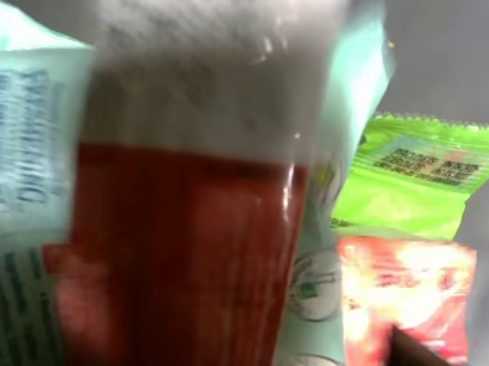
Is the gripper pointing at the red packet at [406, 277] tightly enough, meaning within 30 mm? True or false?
false

